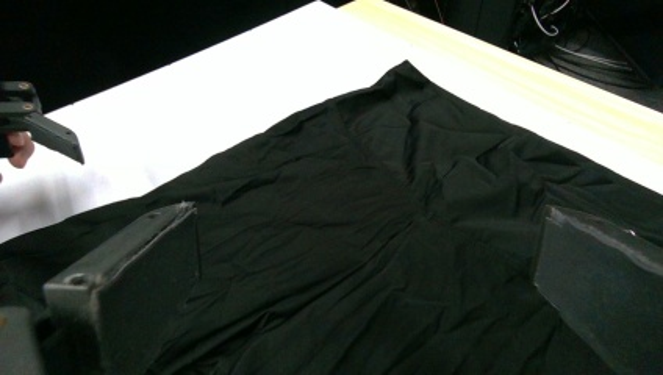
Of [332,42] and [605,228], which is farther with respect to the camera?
[332,42]

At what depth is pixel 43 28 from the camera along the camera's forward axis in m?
0.461

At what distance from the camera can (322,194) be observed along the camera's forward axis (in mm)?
279

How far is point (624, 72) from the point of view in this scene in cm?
133.8

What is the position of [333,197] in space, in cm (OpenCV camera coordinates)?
(0.2, 0.8, 27.5)

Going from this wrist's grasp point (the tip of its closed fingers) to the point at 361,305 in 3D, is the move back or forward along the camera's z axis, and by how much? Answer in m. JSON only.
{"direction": "forward", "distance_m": 0.104}

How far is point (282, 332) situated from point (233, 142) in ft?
0.654

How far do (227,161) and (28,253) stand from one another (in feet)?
0.547

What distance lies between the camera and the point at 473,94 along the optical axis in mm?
345

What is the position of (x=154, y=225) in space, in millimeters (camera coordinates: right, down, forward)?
(-38, 8, 73)

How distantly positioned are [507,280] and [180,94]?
392mm

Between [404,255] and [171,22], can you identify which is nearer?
[404,255]

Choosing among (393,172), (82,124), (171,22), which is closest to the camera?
(393,172)

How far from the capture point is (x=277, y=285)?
23.3 cm

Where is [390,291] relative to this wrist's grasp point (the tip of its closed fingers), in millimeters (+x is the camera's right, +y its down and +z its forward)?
(29, 61, 108)

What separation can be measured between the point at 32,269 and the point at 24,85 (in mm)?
138

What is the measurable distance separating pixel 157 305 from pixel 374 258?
182 mm

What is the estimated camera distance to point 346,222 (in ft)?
0.847

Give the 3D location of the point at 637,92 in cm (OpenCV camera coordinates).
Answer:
(114.8, -35.5, 126.7)

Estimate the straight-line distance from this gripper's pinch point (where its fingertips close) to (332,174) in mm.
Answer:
179

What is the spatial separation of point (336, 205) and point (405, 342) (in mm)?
111

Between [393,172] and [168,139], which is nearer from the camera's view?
[393,172]

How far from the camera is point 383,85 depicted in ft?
1.130

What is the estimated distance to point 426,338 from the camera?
20.0 centimetres

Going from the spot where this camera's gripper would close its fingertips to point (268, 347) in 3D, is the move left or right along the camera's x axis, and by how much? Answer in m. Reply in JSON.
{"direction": "left", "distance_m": 0.047}

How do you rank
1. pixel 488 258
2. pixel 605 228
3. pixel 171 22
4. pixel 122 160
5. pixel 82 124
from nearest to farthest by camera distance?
pixel 605 228, pixel 488 258, pixel 122 160, pixel 82 124, pixel 171 22

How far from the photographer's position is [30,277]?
253 millimetres
